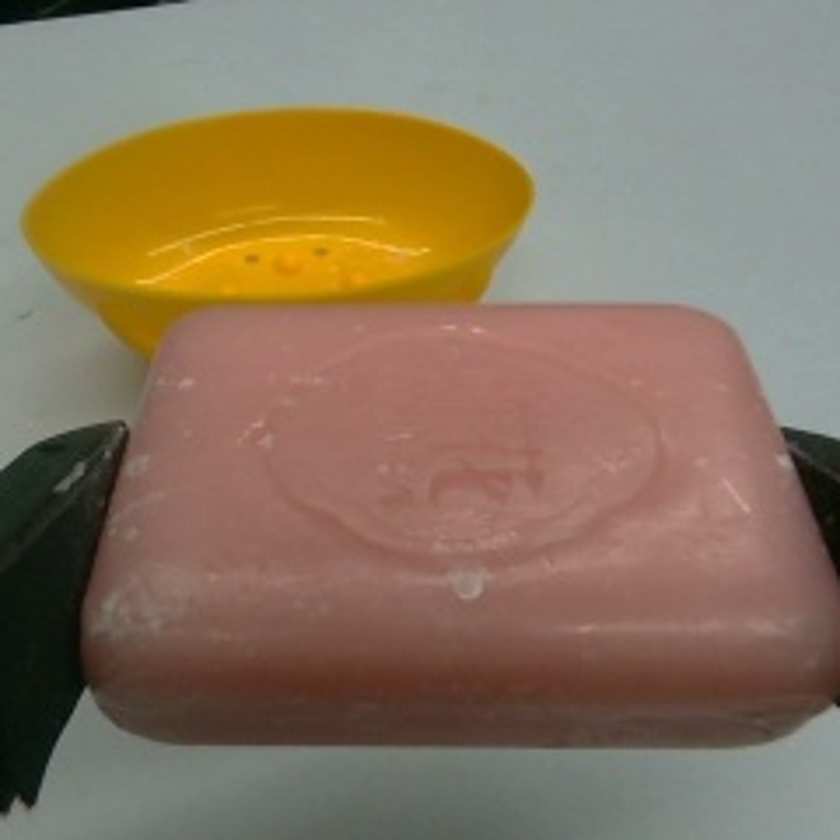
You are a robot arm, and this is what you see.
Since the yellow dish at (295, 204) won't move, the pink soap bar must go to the left in the image to meet it.
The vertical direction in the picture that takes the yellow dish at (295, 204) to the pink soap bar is down.
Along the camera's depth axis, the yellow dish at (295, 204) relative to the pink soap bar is farther.
